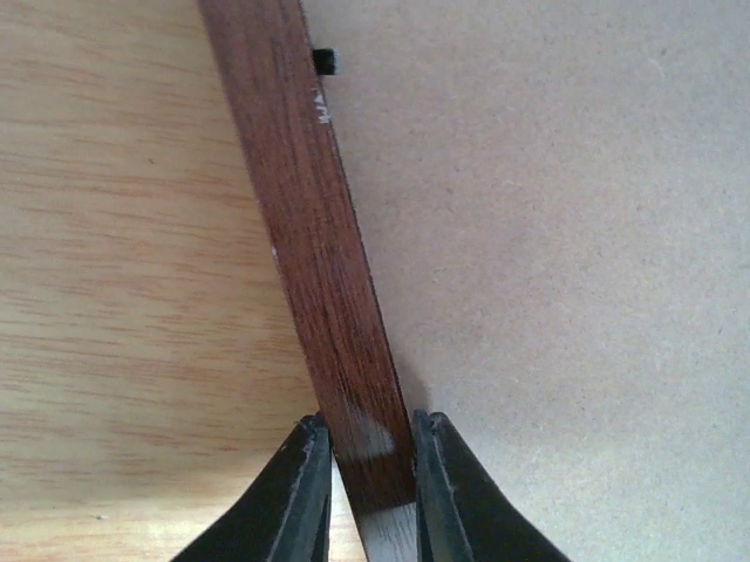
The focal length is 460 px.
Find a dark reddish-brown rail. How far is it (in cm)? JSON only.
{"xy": [259, 35], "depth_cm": 7.1}
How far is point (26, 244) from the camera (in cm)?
8.3
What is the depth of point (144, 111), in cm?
8.3
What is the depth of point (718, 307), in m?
0.107
